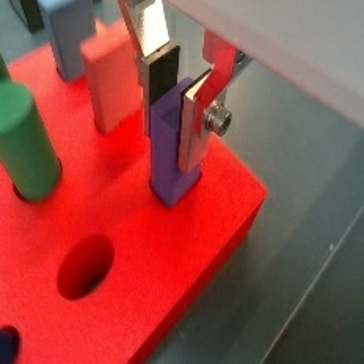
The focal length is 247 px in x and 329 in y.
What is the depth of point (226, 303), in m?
0.191
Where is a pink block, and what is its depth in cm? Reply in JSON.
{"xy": [107, 82], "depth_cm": 18.4}
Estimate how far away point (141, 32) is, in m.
0.120
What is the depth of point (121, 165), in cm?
19.0
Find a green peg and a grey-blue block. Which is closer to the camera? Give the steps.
Green peg: at (18, 137), depth ≈ 14.4 cm
Grey-blue block: at (69, 27), depth ≈ 21.0 cm
Comparison: 14.4 < 21.0
Answer: green peg
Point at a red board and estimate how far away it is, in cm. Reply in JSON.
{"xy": [200, 262], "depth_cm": 15.7}
